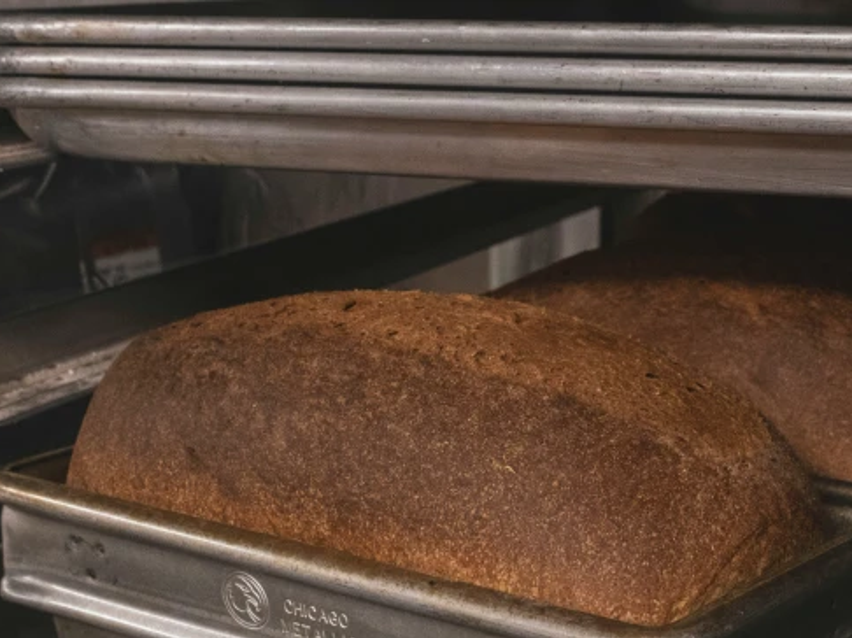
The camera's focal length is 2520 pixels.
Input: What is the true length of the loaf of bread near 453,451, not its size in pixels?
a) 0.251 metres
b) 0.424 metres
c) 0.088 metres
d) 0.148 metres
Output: a) 0.251 metres
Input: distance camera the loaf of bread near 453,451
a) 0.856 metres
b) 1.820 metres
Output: a) 0.856 metres
